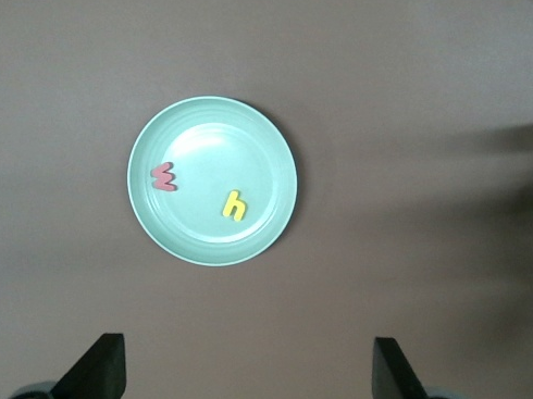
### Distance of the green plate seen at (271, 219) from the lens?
The range from the camera to the green plate seen at (271, 219) is 504 mm.

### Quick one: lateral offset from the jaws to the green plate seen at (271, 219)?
The side offset from the fingertips to the green plate seen at (271, 219) works out to 4 mm right.

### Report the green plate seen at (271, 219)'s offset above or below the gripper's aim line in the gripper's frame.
The TCP, moving up or down in the tool frame to center on the green plate seen at (271, 219), needs to go 9 mm up.

